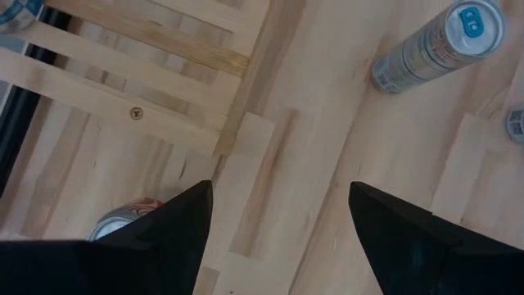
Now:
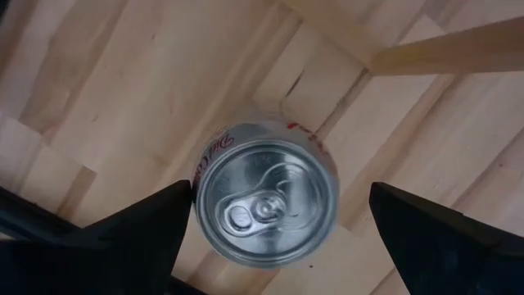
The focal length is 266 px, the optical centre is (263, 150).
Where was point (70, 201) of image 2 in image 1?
hidden
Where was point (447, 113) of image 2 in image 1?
[285, 164]
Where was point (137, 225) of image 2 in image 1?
on the gripper
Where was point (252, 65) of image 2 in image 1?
[154, 167]
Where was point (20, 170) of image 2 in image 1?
hidden
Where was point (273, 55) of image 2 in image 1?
[165, 158]
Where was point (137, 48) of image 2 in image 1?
[86, 174]
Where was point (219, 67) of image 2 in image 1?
[135, 173]
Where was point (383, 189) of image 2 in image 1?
on the gripper
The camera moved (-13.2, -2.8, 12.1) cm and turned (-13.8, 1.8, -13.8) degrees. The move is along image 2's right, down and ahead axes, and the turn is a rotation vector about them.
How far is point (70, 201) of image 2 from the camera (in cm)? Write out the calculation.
In image 1: hidden, so can't triangulate
Estimated depth ≈ 21.9 cm
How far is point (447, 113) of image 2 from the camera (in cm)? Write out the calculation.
In image 1: (285, 164)
Lens distortion: small
With the camera's turn undone = (285, 164) rotated by (13.8, -1.8, 13.8) degrees = (281, 104)
Parallax in x = 281 - 447 = -166 px
Pixels from centre = 281 - 263 = 18 px
Depth = (focal length × move right - pixels from centre × move ahead) / parallax = (266 × (-13.2) - 18 × 12.1) / (-166) = (-3511.2 - 217.8) / (-166) = -3729 / (-166) = 22.5 cm
